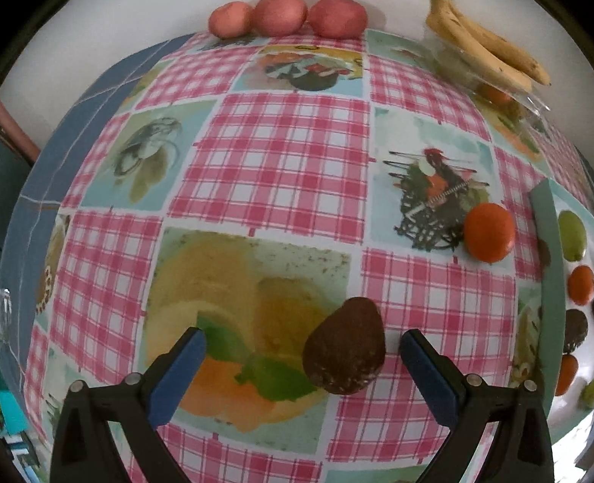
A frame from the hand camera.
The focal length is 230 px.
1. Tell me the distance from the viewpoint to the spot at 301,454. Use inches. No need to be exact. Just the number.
3
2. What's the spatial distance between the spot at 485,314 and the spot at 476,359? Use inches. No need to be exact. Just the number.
1
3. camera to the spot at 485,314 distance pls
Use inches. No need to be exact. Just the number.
4
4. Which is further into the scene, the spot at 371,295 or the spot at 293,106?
spot at 293,106
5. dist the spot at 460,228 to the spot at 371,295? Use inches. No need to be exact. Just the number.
3
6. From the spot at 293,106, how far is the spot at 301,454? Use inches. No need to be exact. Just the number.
9
